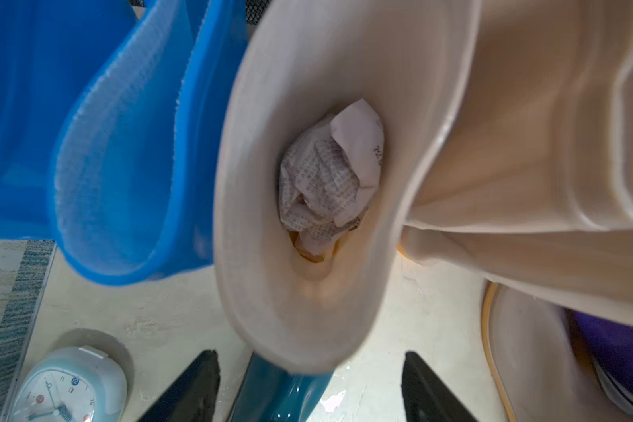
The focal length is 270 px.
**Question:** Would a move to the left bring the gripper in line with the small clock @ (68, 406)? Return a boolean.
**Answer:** True

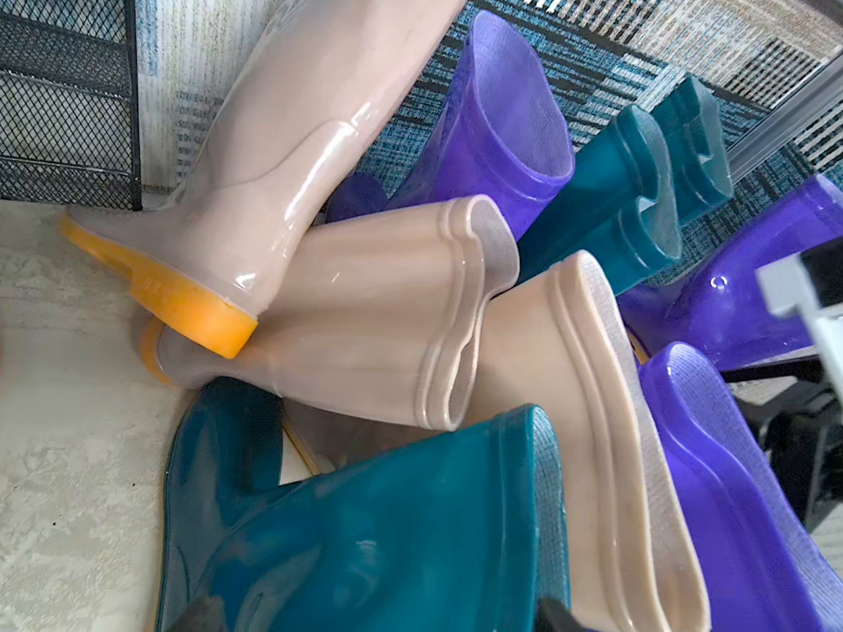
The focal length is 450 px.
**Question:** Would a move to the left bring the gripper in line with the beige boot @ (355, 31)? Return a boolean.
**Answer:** True

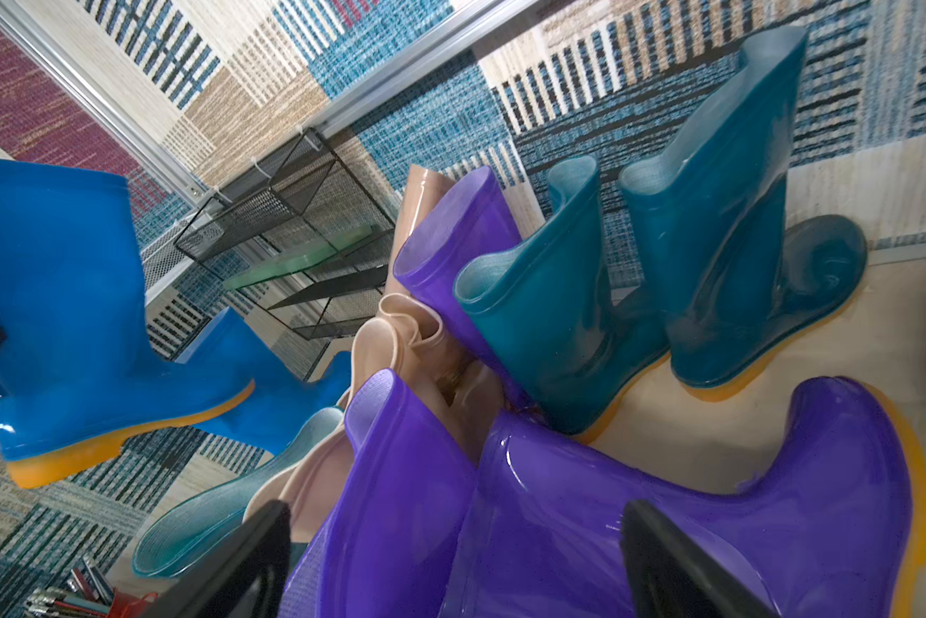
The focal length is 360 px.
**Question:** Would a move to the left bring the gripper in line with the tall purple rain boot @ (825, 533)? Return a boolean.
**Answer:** False

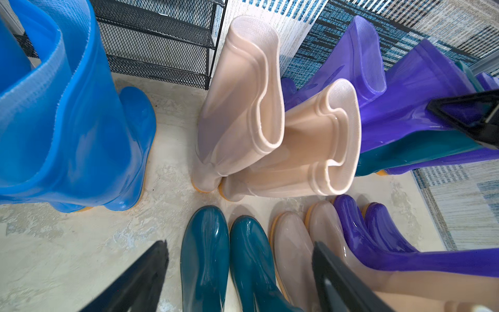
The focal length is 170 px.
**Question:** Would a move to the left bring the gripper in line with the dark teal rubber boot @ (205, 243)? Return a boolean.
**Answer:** True

